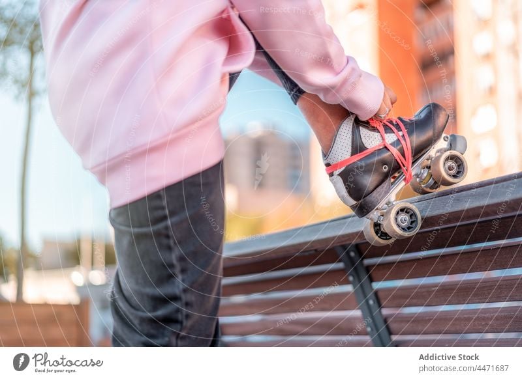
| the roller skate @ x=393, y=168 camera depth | 167.0 centimeters |
